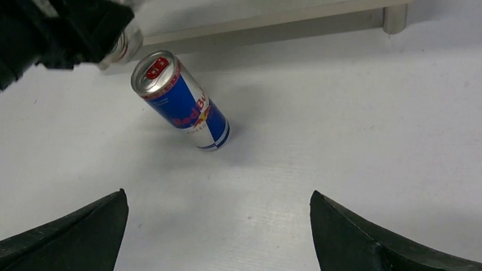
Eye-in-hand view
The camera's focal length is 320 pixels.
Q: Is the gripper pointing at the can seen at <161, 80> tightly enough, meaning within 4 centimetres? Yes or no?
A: no
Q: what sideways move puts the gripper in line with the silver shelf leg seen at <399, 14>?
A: right: 18.8 centimetres
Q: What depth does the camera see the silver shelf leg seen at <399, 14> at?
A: 34.3 centimetres
